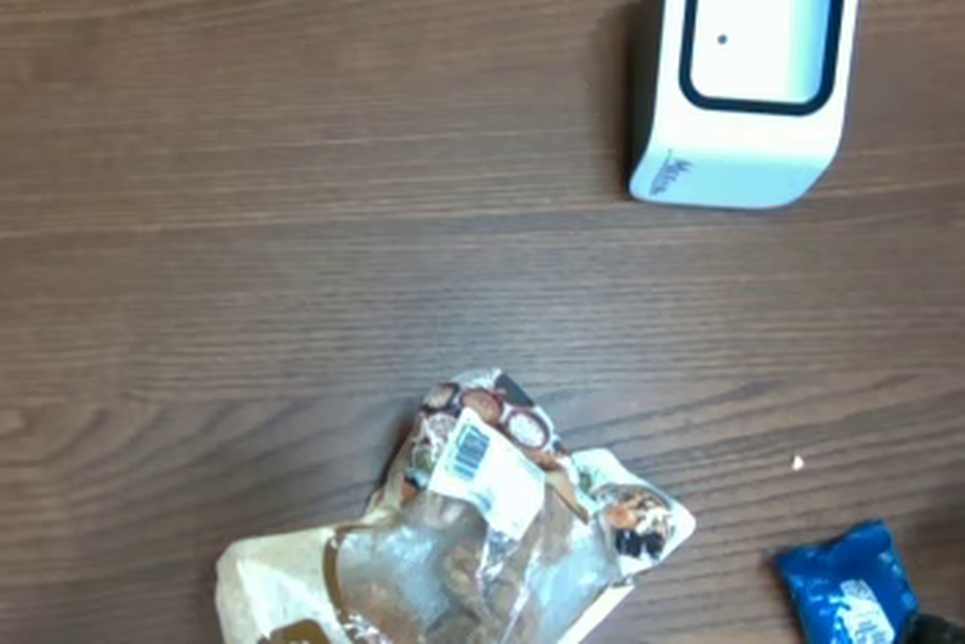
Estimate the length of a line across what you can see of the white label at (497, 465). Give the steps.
Physical size ≈ 3.2 cm
Endpoints: (473, 503), (512, 443)
Size in the image = √((512 - 473)² + (503 - 443)²) = 72 px
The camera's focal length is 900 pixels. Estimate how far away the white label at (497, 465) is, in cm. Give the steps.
Depth = focal length × physical size / size in the image = 900 × 3.2 / 72 = 40.0 cm
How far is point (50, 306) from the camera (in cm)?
44.6
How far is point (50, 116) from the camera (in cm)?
46.7
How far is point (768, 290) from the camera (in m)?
0.46
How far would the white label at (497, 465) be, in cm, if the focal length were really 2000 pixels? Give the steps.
Depth = focal length × physical size / size in the image = 2000 × 3.2 / 72 = 88.9 cm
